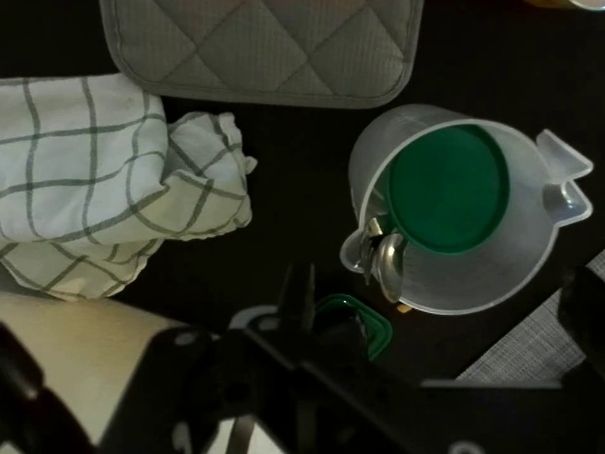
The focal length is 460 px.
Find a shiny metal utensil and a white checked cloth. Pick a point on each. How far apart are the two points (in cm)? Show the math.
Shiny metal utensil: pixel (387, 259), depth ≈ 28.8 cm
White checked cloth: pixel (80, 180), depth ≈ 30.1 cm
Gap in the image plane ≈ 20.5 cm
Depth gap = 30.1 - 28.8 = 1.3 cm
Total distance = sqrt(gap in the image plane^2 + depth gap^2) = sqrt(20.5^2 + 1.3^2) = 20.5 cm
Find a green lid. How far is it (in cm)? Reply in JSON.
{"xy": [447, 175], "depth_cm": 29.6}
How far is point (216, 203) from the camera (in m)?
0.310
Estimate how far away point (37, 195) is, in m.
0.292
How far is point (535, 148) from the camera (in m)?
0.268
